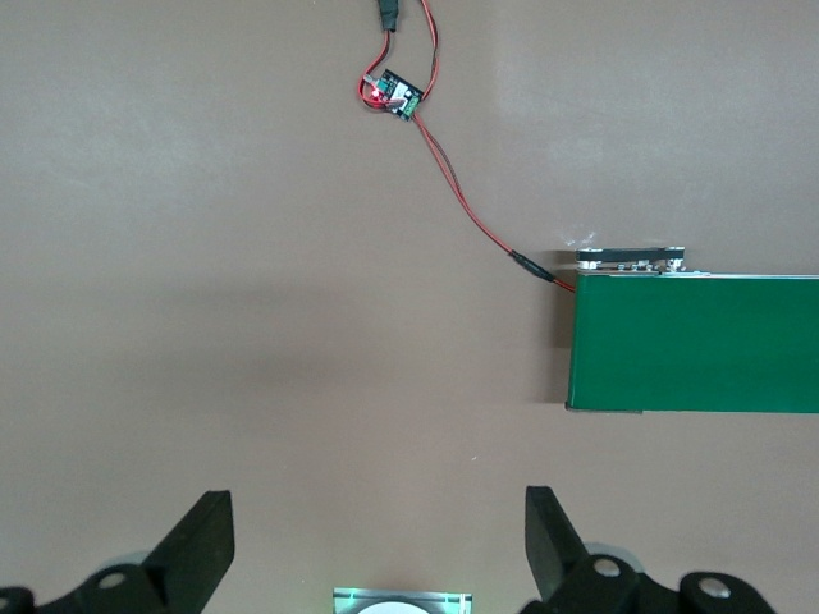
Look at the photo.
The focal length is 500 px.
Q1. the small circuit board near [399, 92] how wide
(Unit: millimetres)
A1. ~33 millimetres.

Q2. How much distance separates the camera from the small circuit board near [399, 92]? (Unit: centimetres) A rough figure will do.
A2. ~53 centimetres.

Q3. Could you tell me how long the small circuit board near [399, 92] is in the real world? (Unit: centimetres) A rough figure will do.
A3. ~5 centimetres.

